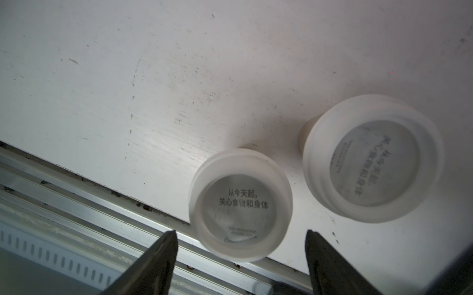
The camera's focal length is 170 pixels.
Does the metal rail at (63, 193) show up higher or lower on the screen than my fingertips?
Higher.
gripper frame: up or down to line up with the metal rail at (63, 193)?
Down.
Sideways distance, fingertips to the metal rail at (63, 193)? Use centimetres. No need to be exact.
Left by 22 cm.
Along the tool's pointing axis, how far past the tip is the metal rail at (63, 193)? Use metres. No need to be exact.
Approximately 0.09 m.
